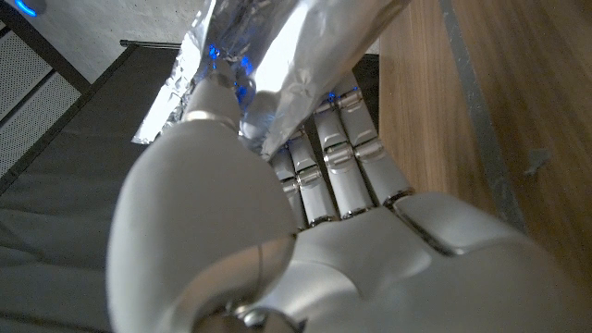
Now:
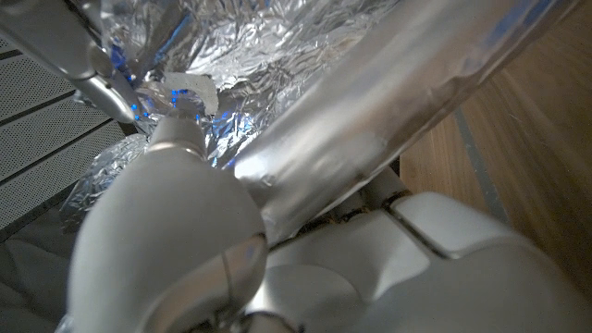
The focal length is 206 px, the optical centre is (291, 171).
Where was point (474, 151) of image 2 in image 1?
[451, 18]
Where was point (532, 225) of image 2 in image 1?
[497, 77]
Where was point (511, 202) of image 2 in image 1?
[482, 60]
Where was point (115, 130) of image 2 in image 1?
[62, 85]
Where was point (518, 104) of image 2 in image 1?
out of view
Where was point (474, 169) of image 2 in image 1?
[449, 39]
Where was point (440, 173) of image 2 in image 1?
[417, 57]
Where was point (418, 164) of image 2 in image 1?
[397, 55]
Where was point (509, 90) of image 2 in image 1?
out of view
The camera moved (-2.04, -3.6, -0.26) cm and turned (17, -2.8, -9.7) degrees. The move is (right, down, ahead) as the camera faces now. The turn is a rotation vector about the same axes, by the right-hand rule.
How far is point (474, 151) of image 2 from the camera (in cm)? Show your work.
Same point in image 1: (451, 18)
Lens distortion: small, but non-square pixels can throw off triangulation
Estimated depth ~ 31.6 cm
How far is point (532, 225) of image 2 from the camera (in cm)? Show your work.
Same point in image 1: (497, 77)
Lens distortion: small, but non-square pixels can throw off triangulation
Estimated depth ~ 19.9 cm
